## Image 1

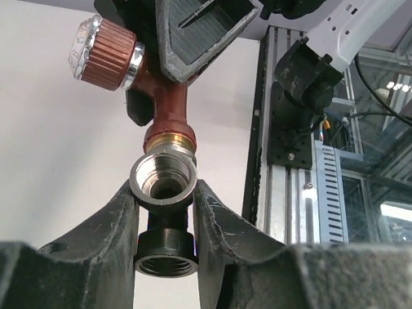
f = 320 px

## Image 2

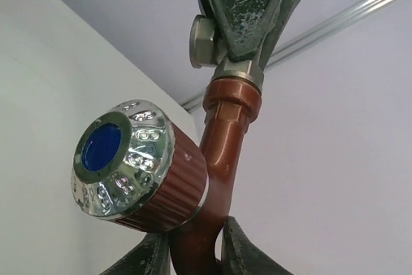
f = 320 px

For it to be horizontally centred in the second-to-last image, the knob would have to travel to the right.
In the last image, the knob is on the left.
